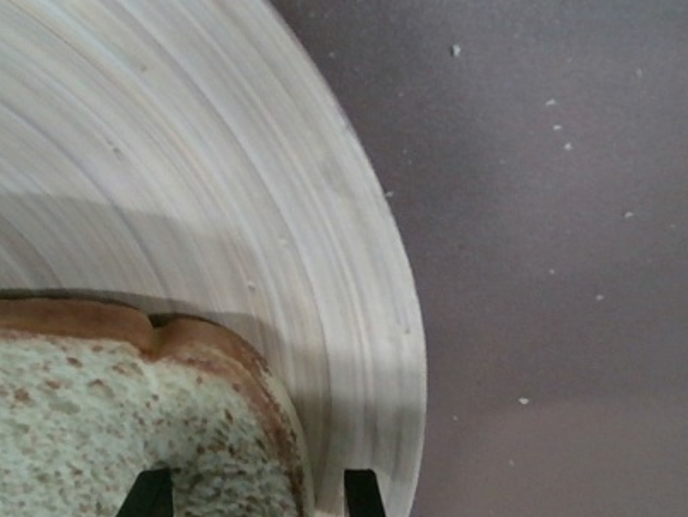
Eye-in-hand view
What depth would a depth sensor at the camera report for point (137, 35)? 13cm.
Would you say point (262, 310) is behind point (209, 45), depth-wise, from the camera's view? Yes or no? Yes.
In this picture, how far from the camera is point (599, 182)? 18cm.
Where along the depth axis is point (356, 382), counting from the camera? 16cm.
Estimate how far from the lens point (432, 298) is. 19cm.
